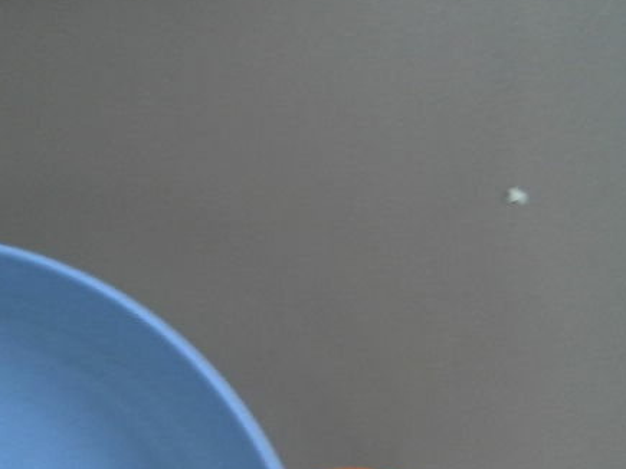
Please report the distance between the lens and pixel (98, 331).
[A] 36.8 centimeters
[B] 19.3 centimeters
B
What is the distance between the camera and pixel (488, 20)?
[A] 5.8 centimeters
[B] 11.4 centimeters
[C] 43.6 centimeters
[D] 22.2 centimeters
D
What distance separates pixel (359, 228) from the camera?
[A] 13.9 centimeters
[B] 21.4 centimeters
B
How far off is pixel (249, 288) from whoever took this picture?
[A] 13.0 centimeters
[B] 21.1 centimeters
B
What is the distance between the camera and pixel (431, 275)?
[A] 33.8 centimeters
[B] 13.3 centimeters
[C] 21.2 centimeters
C
